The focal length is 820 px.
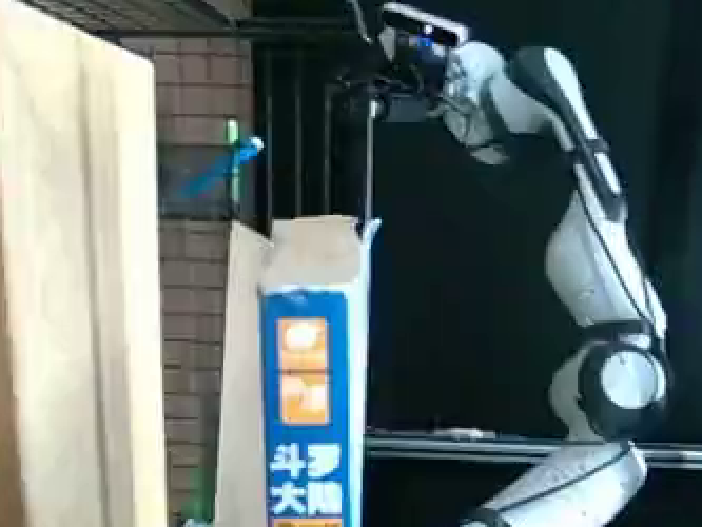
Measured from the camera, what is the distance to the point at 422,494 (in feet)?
5.217

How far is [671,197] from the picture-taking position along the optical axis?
4.879ft

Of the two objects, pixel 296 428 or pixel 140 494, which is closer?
pixel 296 428

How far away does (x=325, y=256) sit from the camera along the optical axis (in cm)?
13.3

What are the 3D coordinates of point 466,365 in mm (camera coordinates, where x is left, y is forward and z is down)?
(-229, 1606, 204)

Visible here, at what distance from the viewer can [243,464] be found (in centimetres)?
18.1

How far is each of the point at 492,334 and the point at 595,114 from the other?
1.458 feet

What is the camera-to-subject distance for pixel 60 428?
0.861 ft

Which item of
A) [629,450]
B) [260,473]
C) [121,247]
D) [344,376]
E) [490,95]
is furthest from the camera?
[629,450]

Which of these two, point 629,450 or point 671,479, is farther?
point 671,479

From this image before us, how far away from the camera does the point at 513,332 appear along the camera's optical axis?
158.1cm

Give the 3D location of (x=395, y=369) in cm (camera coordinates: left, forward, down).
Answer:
(-8.8, 162.1, 21.4)

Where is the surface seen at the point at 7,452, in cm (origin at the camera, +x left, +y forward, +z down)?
(9.9, 23.2, 5.4)

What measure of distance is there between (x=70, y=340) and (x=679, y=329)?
146.8 cm

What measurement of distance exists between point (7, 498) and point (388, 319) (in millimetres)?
1369

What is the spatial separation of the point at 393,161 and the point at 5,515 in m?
1.320

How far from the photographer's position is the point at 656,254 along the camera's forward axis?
1.514 metres

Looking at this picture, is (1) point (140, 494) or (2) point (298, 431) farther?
(1) point (140, 494)

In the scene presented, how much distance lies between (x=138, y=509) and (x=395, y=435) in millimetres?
1339

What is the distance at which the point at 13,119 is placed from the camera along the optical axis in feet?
0.754

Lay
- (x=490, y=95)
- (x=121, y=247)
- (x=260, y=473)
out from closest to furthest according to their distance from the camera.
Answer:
(x=260, y=473), (x=121, y=247), (x=490, y=95)

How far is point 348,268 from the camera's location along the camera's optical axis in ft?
0.418

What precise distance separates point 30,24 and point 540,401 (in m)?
1.493
